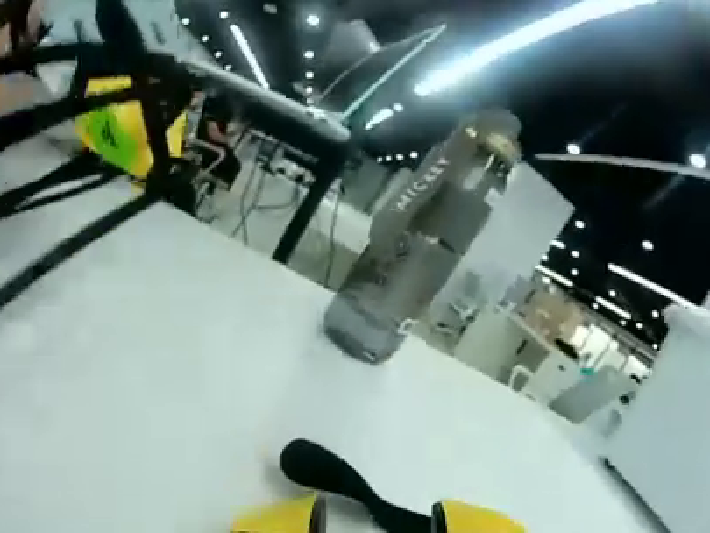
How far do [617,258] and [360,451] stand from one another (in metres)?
5.737

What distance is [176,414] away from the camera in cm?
13.0

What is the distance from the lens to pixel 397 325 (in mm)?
295

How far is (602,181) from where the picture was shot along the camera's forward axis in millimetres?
3812

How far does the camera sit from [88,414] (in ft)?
0.330

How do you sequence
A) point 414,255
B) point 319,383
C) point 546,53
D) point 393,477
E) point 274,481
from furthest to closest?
point 546,53, point 414,255, point 319,383, point 393,477, point 274,481

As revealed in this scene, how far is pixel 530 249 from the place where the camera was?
457.3 cm

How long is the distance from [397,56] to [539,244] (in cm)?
468.6

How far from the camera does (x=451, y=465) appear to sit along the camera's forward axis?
0.211m

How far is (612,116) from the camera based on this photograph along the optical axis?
2.672 m

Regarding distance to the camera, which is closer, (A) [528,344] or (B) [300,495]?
(B) [300,495]

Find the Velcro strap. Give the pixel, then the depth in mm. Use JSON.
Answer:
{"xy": [353, 490], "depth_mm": 133}

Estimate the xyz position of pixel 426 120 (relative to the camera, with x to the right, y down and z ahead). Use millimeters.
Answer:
(979, -2139, 4988)

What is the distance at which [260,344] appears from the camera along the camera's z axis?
23.0 centimetres

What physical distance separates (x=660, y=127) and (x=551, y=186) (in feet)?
7.679

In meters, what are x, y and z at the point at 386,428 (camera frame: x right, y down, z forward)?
(0.019, 0.101, 0.215)

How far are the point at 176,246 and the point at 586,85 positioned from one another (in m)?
3.619

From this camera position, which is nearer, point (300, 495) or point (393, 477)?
point (300, 495)
